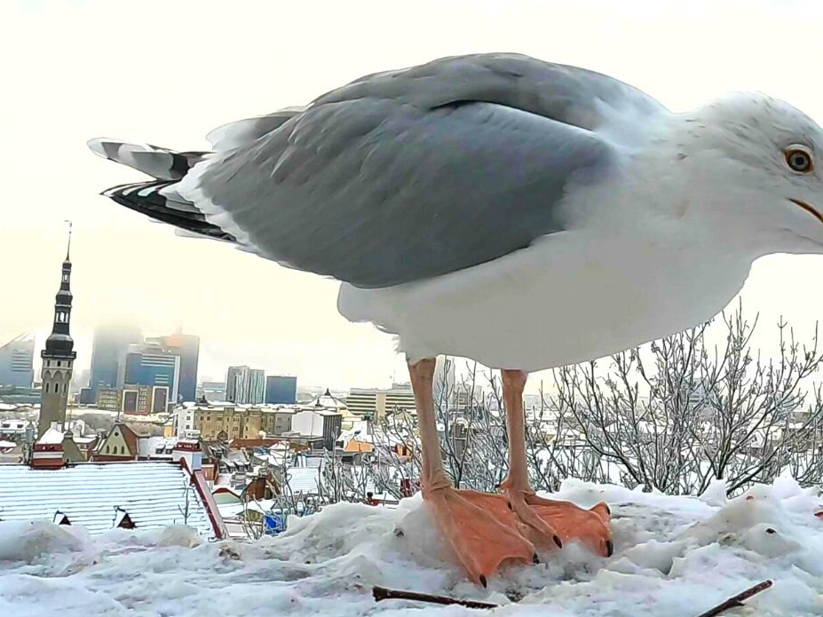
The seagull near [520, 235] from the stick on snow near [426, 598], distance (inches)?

8.7 inches

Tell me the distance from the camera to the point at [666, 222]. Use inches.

23.6 inches

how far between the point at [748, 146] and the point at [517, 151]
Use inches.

5.6 inches

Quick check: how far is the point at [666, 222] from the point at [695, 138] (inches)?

2.4 inches

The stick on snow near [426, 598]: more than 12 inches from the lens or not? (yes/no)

yes

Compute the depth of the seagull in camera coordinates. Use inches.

24.2 inches

